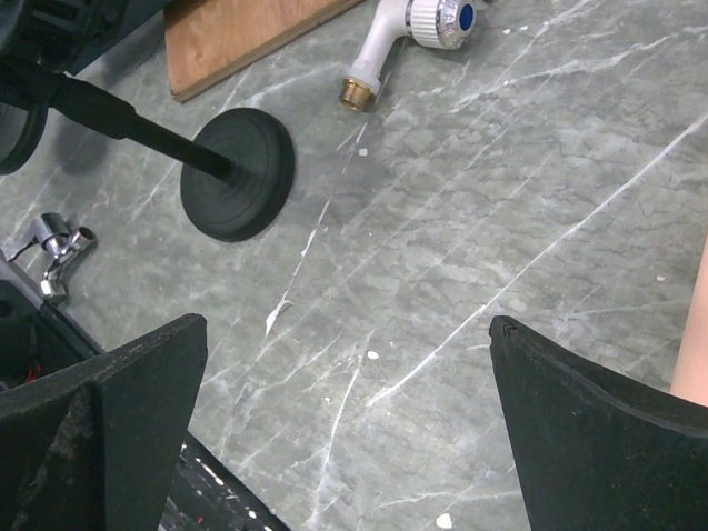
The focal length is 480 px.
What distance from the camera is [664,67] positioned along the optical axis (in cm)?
25.9

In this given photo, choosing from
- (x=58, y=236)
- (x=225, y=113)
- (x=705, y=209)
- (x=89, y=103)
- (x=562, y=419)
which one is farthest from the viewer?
(x=58, y=236)

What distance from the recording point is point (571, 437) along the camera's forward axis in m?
0.088

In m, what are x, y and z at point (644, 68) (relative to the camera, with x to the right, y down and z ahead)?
(0.163, -0.111, 0.264)

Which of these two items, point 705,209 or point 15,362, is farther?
point 15,362

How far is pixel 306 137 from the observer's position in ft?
1.218

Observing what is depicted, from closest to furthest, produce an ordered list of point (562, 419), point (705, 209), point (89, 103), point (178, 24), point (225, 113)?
point (562, 419) → point (705, 209) → point (89, 103) → point (225, 113) → point (178, 24)

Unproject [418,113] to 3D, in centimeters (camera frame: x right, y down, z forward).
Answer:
(4.4, -10.4, 32.8)

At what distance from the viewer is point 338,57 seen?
1.210ft

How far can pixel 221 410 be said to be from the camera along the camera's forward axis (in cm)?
37.1

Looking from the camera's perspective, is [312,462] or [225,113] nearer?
[312,462]

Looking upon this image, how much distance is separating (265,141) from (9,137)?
0.826ft

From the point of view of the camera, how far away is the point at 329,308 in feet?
1.112

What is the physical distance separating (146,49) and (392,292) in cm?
37.4

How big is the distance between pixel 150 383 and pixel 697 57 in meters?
0.305

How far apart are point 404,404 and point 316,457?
7.4cm

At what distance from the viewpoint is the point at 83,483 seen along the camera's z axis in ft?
0.284

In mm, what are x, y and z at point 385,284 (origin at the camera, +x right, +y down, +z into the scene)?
(21, 13, 321)

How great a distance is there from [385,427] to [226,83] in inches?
12.43

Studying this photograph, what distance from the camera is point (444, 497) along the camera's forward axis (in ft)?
0.925

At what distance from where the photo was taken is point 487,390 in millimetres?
279

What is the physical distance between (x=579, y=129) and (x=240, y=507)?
0.339 m

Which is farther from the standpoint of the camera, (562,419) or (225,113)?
(225,113)
